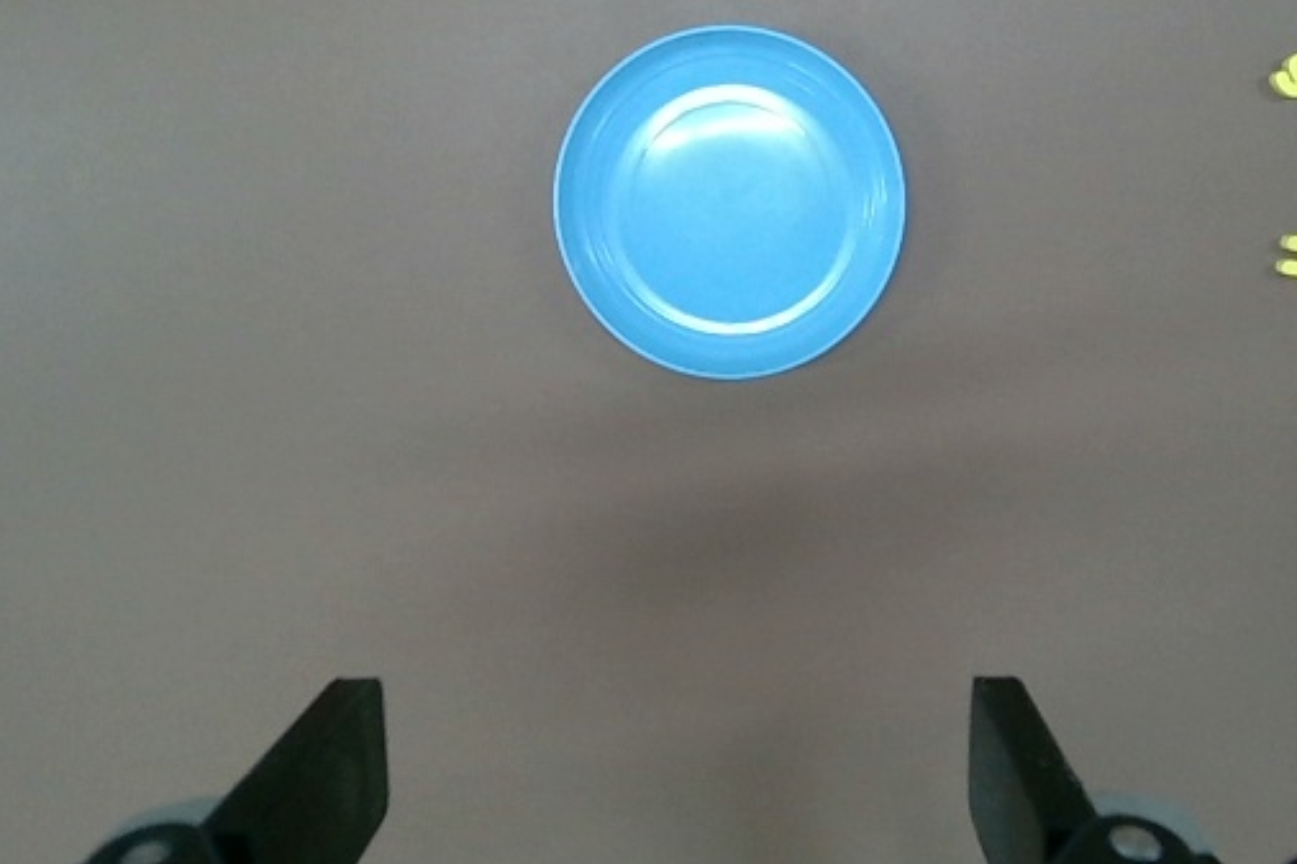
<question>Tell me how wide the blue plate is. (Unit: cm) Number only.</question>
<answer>19.6</answer>
